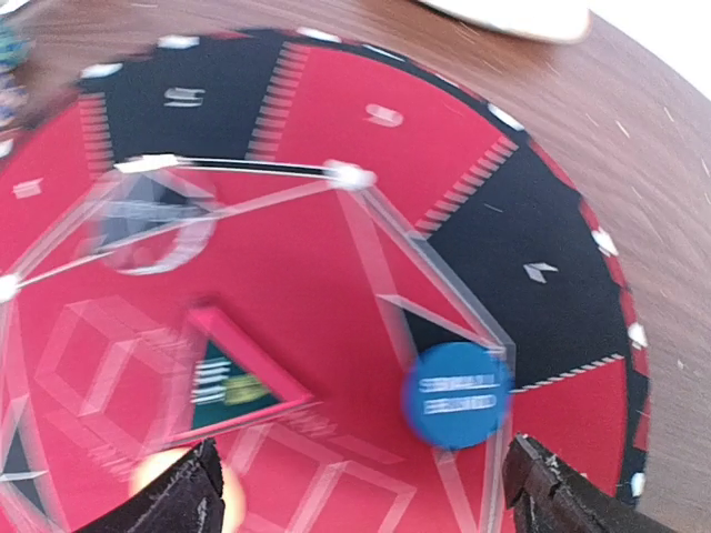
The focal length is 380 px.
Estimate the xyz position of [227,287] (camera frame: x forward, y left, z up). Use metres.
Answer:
(0.163, 0.061, -0.011)

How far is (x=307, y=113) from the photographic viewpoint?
7.54 inches

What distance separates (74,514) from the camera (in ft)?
0.401

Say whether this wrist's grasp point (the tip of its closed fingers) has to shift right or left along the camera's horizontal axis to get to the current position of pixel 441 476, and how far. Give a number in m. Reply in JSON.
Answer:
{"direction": "right", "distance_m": 0.035}

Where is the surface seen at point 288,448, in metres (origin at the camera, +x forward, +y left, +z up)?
(0.148, 0.031, -0.080)

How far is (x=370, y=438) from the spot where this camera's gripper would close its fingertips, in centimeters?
6.4

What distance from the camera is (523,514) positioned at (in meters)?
0.078

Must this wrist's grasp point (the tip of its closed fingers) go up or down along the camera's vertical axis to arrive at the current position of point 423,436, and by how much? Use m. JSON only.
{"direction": "down", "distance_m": 0.023}

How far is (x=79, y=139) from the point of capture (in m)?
0.175

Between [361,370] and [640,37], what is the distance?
0.435 meters

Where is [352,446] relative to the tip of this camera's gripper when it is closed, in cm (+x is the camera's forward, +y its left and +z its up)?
(5.8, 0.5, -2.5)

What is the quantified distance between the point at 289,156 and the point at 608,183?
20.0 cm

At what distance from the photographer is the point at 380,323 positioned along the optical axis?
0.166 m

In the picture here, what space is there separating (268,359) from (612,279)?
19.2 centimetres

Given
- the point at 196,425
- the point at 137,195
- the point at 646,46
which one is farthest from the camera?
the point at 646,46

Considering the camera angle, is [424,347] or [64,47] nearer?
[424,347]

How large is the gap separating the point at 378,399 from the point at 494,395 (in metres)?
0.054

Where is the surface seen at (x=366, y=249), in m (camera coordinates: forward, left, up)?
(0.175, -0.002, 0.006)

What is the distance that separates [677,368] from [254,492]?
25.7 cm

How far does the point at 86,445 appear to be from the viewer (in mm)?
134

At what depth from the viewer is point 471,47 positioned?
0.224 metres

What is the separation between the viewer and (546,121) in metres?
0.213

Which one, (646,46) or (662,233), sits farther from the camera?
(646,46)

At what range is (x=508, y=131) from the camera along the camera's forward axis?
204 millimetres

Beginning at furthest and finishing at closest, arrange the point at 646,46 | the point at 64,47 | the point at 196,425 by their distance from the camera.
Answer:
1. the point at 646,46
2. the point at 64,47
3. the point at 196,425

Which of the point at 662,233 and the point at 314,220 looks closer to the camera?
the point at 314,220
